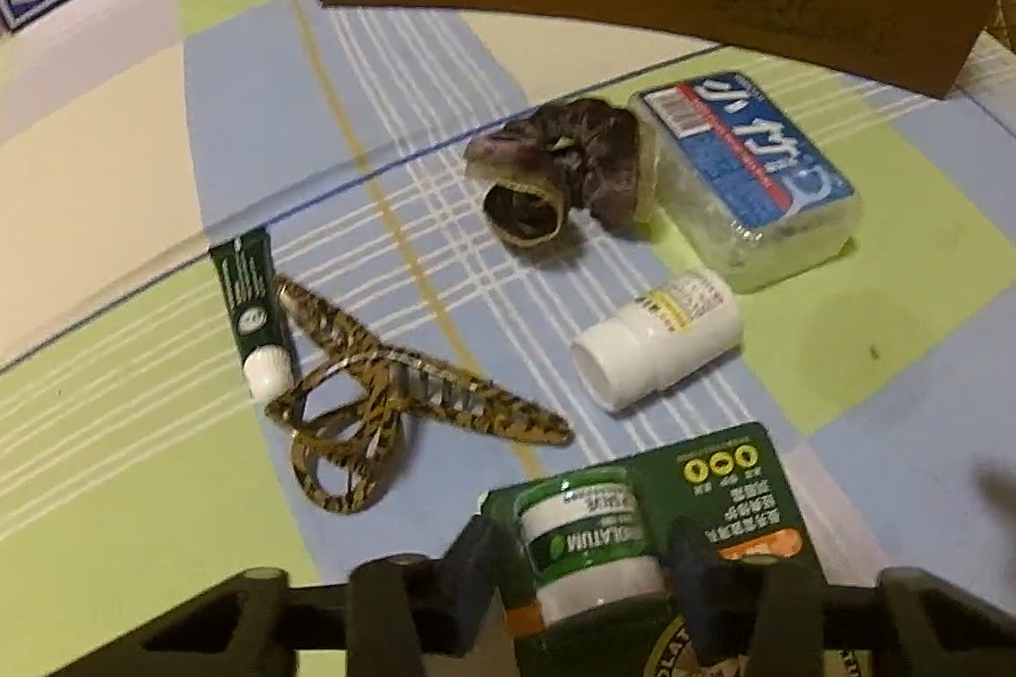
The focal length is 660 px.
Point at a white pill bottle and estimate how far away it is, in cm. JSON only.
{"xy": [657, 339], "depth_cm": 18.7}
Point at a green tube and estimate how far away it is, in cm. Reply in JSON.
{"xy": [251, 299], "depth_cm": 20.9}
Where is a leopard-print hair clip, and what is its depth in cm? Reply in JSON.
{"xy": [388, 401], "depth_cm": 19.5}
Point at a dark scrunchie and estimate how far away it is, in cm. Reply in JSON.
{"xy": [566, 175], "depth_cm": 20.7}
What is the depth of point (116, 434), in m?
0.192
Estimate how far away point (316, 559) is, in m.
0.178
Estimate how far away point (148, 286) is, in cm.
22.0
